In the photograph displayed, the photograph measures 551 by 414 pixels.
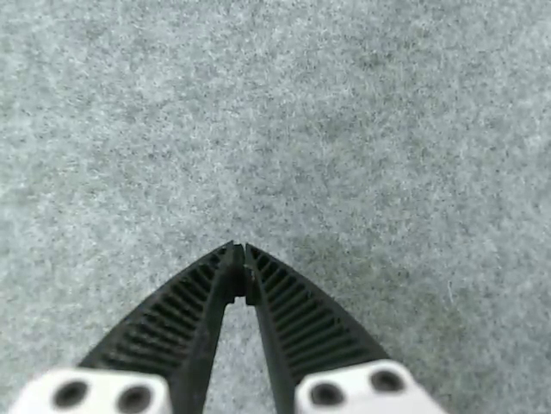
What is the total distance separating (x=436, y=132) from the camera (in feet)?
0.49

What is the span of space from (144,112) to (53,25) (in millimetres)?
49

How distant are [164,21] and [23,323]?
0.12m

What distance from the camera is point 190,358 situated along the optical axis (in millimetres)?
84

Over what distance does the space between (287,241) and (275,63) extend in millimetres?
68

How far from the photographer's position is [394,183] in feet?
0.48

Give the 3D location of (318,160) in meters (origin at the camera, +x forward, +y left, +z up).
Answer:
(0.148, -0.018, 0.015)

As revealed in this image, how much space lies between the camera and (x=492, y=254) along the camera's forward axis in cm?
14.5

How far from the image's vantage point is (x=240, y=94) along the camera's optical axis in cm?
14.9

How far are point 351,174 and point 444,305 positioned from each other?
2.31 inches

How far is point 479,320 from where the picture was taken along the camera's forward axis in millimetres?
143

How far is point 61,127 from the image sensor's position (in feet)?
0.49

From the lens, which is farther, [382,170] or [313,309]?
[382,170]

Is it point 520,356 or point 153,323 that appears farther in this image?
point 520,356

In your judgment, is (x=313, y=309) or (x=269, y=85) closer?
(x=313, y=309)

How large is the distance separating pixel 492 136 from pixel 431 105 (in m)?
0.03

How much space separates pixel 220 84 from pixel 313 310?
0.09 m

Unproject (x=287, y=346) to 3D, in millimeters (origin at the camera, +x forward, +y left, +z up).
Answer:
(89, -4, -33)

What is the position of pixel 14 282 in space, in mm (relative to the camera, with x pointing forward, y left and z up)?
(145, 95, -30)

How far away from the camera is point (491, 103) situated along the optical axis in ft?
0.49

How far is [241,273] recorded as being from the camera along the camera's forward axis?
4.94 inches
